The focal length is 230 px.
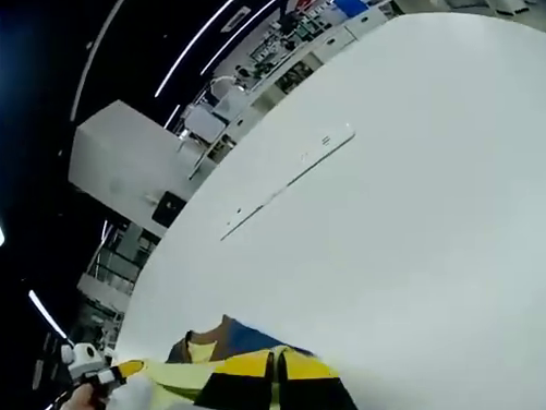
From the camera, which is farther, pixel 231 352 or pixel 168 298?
pixel 168 298

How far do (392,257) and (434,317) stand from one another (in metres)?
0.05

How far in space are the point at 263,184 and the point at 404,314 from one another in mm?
328

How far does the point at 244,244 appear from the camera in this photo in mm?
322

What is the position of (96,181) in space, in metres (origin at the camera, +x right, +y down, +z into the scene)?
(-2.437, -0.450, 2.511)

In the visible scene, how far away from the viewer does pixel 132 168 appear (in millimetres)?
2466

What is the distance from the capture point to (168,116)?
522.3 cm

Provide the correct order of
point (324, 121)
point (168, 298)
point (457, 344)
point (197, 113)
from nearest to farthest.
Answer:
point (457, 344)
point (324, 121)
point (168, 298)
point (197, 113)

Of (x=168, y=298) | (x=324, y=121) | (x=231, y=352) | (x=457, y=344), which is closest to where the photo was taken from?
(x=457, y=344)

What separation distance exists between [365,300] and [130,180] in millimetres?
3087

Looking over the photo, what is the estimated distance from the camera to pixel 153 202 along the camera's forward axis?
100.77 inches

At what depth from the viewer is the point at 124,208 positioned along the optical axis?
2755 mm

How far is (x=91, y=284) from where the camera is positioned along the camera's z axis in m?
4.12

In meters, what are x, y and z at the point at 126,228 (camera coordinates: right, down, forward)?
(-2.248, 0.271, 3.021)

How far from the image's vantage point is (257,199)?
0.38 metres

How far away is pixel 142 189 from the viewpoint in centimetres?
260.7

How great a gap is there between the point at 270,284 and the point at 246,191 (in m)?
0.26

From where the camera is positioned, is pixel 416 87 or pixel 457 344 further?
pixel 416 87

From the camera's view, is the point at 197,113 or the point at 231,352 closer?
the point at 231,352

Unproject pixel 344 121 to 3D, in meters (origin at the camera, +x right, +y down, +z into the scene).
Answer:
(0.102, -0.124, 0.308)

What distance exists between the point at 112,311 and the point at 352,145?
20.352ft

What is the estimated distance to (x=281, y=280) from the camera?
0.21 meters

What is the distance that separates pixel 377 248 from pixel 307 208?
0.362ft
